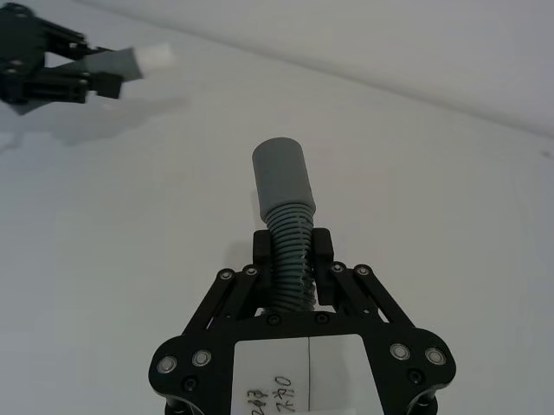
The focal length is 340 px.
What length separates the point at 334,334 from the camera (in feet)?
0.376

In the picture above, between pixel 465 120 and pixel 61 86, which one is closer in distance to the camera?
pixel 61 86

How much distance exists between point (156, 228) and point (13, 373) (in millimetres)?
115

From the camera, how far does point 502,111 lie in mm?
361

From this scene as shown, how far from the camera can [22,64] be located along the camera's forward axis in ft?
0.716

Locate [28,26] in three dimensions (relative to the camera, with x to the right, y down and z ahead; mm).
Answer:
(-172, -125, 232)

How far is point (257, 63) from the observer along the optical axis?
1.223ft

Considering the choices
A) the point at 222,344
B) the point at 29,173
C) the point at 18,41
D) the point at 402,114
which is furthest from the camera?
the point at 402,114

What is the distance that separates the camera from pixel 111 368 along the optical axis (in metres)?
0.196

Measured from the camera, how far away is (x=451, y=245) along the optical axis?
247 mm

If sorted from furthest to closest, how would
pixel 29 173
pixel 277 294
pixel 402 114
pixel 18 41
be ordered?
pixel 402 114 → pixel 29 173 → pixel 18 41 → pixel 277 294

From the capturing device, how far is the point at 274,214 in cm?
17.2

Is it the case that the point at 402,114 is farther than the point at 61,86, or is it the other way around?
the point at 402,114

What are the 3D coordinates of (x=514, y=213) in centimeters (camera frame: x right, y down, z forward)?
(18.5, 0.4, 26.5)

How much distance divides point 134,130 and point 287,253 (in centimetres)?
21.7

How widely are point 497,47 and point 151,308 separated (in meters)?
0.391

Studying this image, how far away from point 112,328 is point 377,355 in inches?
6.70

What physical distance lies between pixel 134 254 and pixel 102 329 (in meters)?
0.052

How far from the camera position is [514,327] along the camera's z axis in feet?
0.705

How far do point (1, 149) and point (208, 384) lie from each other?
1.006ft

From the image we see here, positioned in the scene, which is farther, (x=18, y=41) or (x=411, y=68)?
(x=411, y=68)

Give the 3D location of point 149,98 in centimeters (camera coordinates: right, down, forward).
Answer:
(-12.7, -10.8, 33.3)

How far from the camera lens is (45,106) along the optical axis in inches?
12.70
